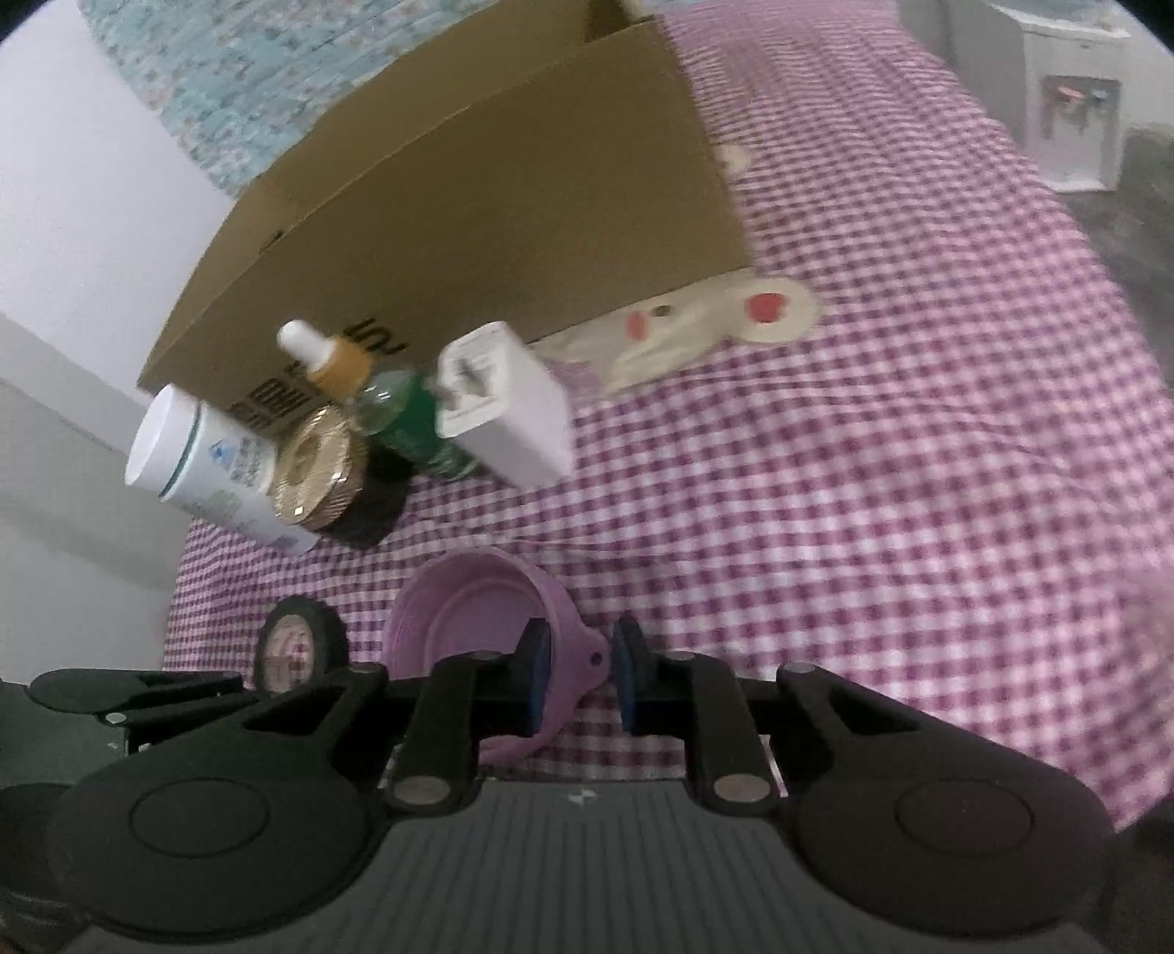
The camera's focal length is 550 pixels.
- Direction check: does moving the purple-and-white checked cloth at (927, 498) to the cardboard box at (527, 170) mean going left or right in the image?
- Left
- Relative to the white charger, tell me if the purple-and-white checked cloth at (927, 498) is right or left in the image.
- Right
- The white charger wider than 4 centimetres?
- Yes
